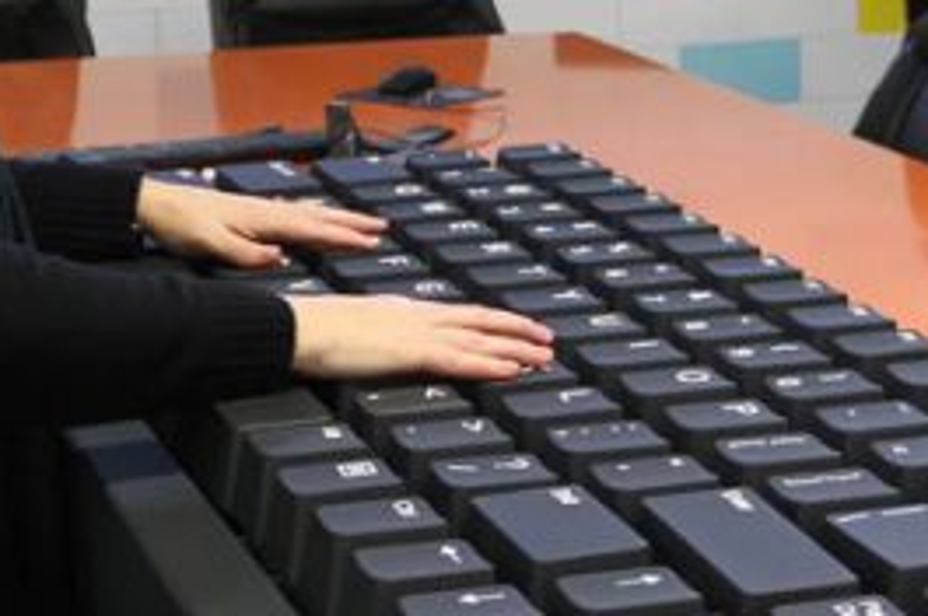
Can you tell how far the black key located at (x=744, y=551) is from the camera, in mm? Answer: 2204 millimeters.
